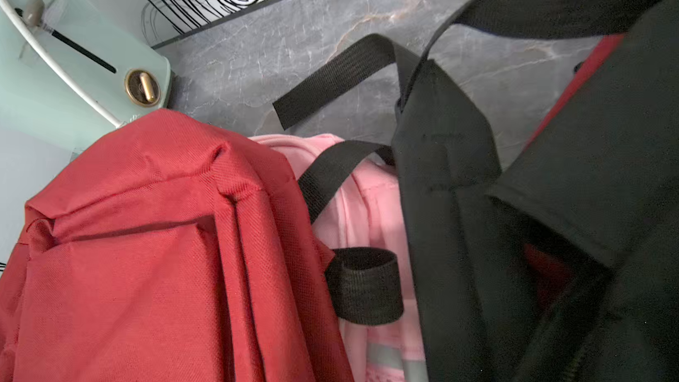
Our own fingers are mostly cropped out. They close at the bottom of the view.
### What would it take, sideways and vertically, for the arm to point at the pink backpack at [379, 212]?
3.3 centimeters right; 2.3 centimeters up

### What would it take, sideways and vertically, for the arm to point at the black backpack at [616, 230]?
8.4 centimeters right; 5.1 centimeters up

### How far forward of the tool tip is the black backpack at [616, 230], along the tool axis?
0.7 centimeters

### How far away along the pointing direction is the pink backpack at [379, 212] from the gripper fingertips?
7.9 centimeters

